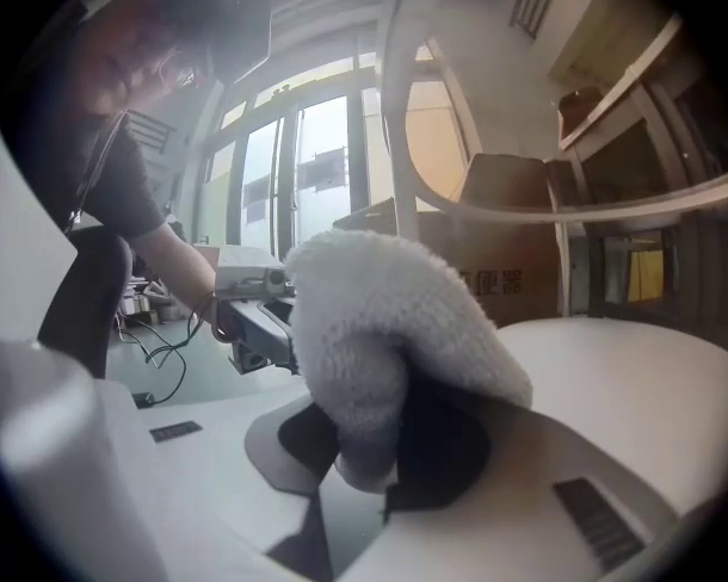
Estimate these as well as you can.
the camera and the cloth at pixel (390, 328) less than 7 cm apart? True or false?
true

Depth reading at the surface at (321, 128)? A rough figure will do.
about 145 cm

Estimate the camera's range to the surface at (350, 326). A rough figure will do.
about 5 cm

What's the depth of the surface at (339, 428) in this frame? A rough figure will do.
about 6 cm

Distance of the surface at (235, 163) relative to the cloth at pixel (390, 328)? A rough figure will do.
about 293 cm

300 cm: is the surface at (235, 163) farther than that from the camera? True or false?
false

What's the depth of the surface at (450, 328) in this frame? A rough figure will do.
about 5 cm

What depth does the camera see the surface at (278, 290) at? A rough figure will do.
about 22 cm

